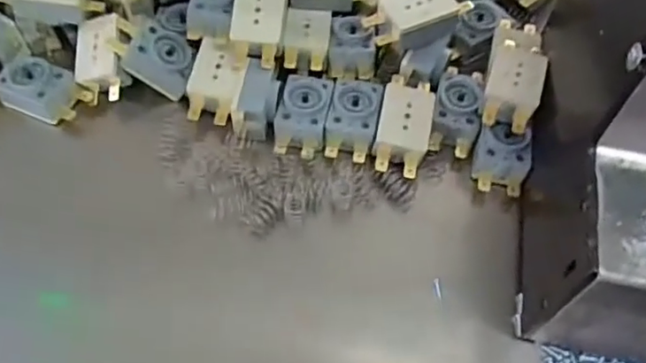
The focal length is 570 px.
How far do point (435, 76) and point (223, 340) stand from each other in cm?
24.4

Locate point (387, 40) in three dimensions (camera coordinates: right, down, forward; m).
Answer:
(0.034, -0.075, 0.303)

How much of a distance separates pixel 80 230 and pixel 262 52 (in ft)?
0.528

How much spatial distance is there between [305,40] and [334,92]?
1.57 inches

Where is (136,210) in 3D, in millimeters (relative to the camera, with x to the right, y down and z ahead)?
(-123, 19, 377)

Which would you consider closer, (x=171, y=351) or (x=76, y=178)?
(x=76, y=178)

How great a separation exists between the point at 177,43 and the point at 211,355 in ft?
0.738

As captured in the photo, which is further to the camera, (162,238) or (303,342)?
(303,342)

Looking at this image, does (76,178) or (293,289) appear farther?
(293,289)

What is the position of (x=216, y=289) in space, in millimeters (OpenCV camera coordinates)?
(-78, 79, 416)

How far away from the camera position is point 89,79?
0.319 meters

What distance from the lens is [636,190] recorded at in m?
0.207

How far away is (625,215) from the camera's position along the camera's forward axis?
0.201 m

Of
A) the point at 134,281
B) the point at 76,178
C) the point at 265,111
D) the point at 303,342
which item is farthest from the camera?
the point at 303,342

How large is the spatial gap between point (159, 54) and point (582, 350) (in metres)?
0.256

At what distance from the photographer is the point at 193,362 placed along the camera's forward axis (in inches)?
15.95

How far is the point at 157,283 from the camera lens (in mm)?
389

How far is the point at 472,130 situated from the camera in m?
0.302

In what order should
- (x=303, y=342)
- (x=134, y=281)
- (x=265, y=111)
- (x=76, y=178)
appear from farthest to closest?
(x=303, y=342), (x=134, y=281), (x=76, y=178), (x=265, y=111)

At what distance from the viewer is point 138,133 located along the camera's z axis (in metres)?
0.339

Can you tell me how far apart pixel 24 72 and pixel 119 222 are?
11.0 centimetres

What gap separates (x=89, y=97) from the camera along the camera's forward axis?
319mm

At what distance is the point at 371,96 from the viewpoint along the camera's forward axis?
0.307 meters
